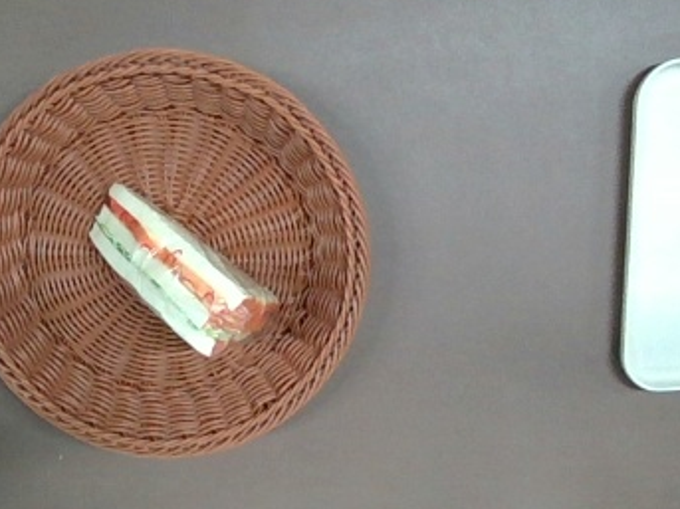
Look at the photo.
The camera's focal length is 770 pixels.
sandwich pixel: (181,268)
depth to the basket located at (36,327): 22.0in
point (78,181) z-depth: 22.2in
